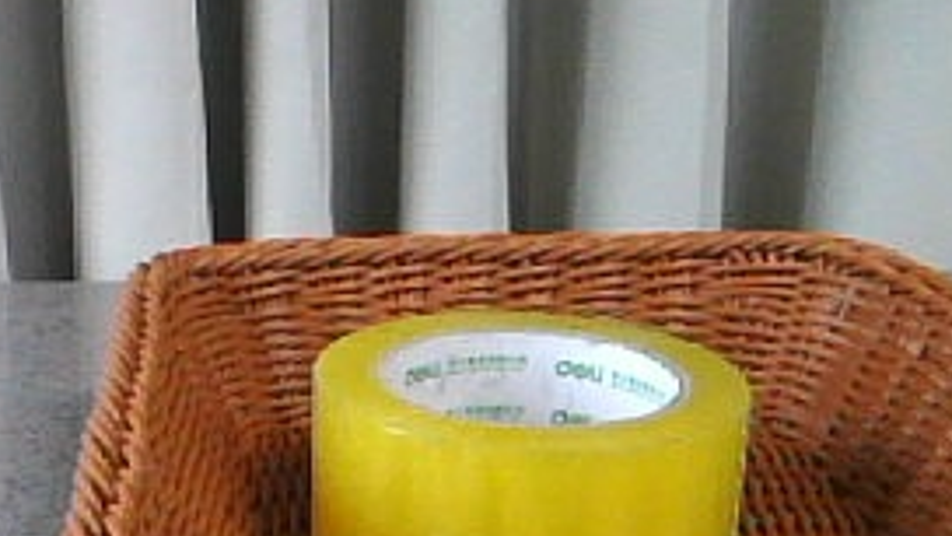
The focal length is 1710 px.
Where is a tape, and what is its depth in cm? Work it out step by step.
Pixel: (530, 478)
Endpoints: (314, 454), (739, 493)
Apparent size = √((739 - 314)² + (493 - 454)²) = 427 px
Physical size ≈ 10.6 cm
Depth = focal length × physical size / apparent size = 1710 × 10.6 / 427 = 42.4 cm
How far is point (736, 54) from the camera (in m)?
0.765
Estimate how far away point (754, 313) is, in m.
0.553
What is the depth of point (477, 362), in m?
0.476
